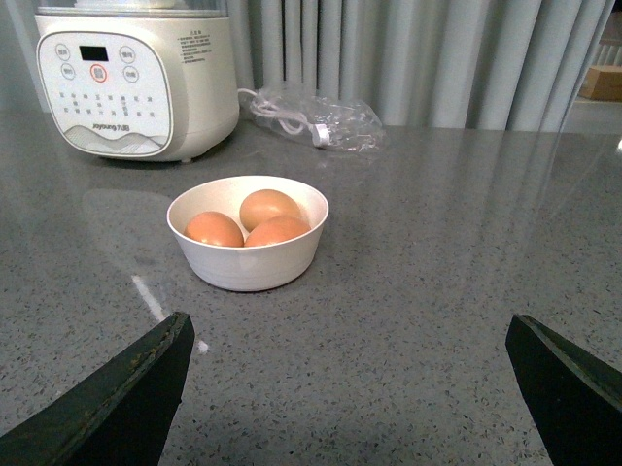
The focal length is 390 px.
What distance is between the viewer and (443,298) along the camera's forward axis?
27.7 centimetres

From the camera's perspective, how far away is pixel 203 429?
0.19 m

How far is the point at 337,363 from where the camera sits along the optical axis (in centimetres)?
22.5

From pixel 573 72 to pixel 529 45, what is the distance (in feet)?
0.28

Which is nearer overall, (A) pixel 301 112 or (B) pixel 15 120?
(A) pixel 301 112

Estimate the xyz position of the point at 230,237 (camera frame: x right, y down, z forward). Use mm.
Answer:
(-57, 0, 271)

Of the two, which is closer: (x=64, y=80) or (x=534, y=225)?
(x=534, y=225)

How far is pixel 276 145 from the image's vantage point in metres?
0.57

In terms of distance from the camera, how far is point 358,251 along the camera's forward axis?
0.33 m

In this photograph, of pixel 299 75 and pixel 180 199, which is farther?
pixel 299 75

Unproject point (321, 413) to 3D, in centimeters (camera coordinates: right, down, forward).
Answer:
(0.5, 9.0, 19.8)

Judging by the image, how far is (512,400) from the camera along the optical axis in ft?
0.67

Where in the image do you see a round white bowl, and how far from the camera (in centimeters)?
(248, 263), 25.1 centimeters

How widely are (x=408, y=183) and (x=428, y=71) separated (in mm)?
319

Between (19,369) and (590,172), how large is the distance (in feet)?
2.04

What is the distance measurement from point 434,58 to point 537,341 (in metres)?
0.68

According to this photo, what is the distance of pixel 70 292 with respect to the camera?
10.86 inches

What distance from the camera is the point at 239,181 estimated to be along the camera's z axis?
33.8cm
